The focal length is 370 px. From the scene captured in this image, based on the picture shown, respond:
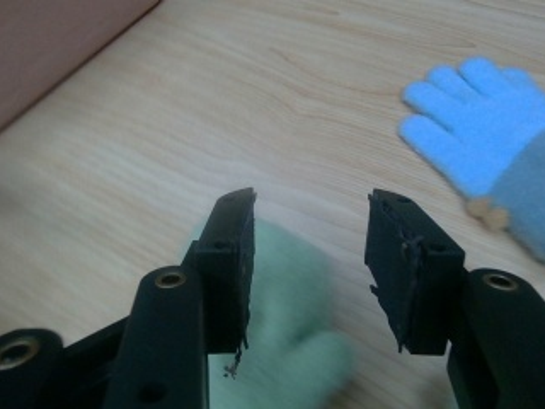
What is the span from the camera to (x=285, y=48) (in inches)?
10.23

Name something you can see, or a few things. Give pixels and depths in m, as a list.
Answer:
- pink tub [9, 58]: 0.221 m
- green mitten [290, 333]: 0.138 m
- blue glove [518, 161]: 0.179 m

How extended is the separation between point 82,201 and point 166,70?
0.111 meters

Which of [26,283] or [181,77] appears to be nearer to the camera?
[26,283]

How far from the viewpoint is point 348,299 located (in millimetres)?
163

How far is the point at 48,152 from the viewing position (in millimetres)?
225

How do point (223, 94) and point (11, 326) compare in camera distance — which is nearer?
point (11, 326)

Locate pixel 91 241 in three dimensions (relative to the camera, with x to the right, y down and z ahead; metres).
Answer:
(-0.093, 0.019, 0.190)

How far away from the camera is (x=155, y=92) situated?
0.246m

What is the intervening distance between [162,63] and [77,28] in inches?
2.35

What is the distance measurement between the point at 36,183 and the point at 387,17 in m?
0.260

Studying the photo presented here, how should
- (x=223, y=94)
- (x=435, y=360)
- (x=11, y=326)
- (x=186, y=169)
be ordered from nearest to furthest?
(x=435, y=360) → (x=11, y=326) → (x=186, y=169) → (x=223, y=94)

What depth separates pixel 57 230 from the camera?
195 mm

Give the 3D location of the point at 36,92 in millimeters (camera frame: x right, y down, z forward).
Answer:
(-157, -74, 245)

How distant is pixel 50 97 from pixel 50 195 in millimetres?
85

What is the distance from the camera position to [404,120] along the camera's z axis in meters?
0.210

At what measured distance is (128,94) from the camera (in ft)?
0.811

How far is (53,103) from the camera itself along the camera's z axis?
0.249m
